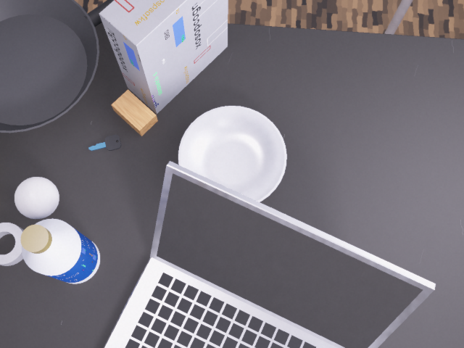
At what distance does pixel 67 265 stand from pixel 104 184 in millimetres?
180

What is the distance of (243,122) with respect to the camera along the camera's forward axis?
0.81 metres

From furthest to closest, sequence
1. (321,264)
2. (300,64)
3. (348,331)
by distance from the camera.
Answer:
(300,64)
(348,331)
(321,264)

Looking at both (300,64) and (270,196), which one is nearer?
(270,196)

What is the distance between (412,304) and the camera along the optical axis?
0.61m

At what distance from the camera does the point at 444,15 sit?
1837 mm

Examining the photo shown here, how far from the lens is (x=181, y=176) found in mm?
617

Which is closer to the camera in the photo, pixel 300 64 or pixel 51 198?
pixel 51 198

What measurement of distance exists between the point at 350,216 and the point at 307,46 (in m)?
0.27

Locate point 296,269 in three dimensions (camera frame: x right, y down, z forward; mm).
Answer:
(76, 111, 647)

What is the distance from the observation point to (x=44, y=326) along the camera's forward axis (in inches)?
29.14

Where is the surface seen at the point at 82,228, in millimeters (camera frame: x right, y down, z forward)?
(-210, 76, 778)

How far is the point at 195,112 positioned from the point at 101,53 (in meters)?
0.17

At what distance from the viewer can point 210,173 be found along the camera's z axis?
0.80m

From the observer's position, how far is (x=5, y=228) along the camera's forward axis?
0.76 metres

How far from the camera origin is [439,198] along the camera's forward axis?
0.80m

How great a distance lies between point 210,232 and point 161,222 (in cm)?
6.9
